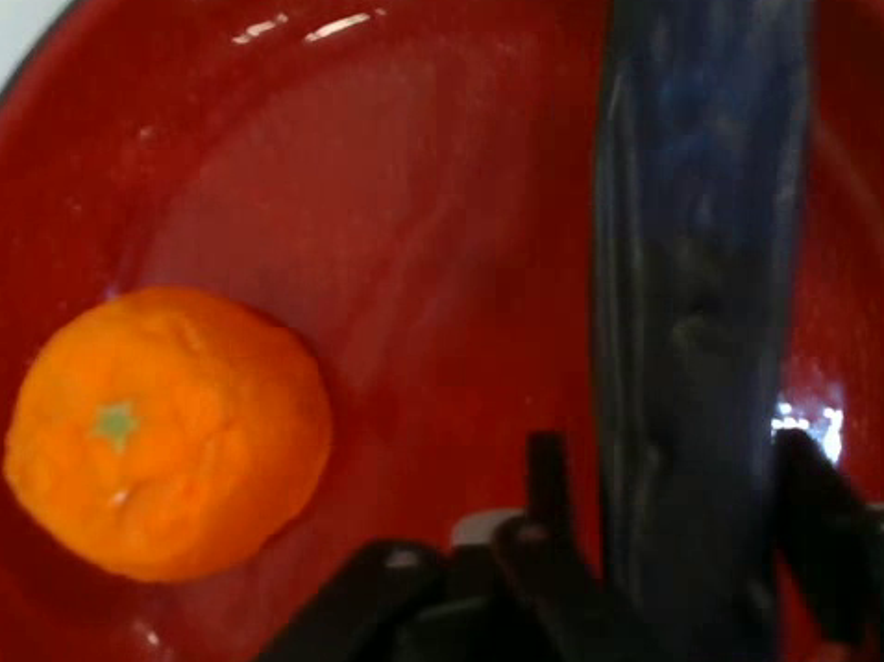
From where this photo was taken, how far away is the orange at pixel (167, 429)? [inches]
About 8.5 in.

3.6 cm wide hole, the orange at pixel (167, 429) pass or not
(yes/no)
No.

